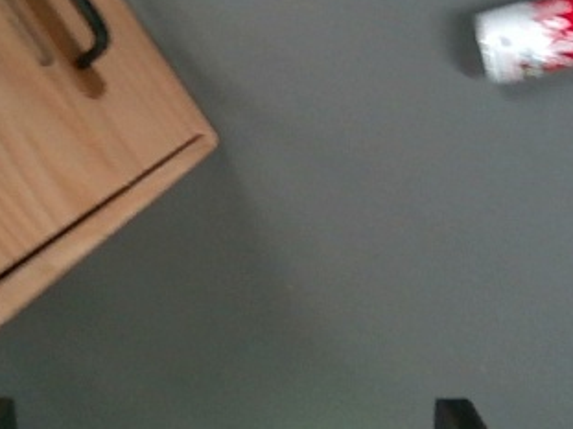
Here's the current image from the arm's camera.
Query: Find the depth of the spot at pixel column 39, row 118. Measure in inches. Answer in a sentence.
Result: The spot at pixel column 39, row 118 sits 16.0 in from the camera.
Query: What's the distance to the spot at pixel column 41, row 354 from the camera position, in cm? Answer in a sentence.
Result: The spot at pixel column 41, row 354 sits 73.8 cm from the camera.
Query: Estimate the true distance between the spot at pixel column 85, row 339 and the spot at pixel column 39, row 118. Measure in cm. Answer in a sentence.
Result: Taking depth into account, the spot at pixel column 85, row 339 and the spot at pixel column 39, row 118 are 36.5 cm apart.
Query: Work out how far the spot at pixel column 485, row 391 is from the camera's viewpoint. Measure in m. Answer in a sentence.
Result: Looking through the camera, the spot at pixel column 485, row 391 is about 0.639 m away.
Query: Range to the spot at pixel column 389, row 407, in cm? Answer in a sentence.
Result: The spot at pixel column 389, row 407 sits 66.6 cm from the camera.
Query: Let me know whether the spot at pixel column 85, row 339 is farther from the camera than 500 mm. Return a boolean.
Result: True
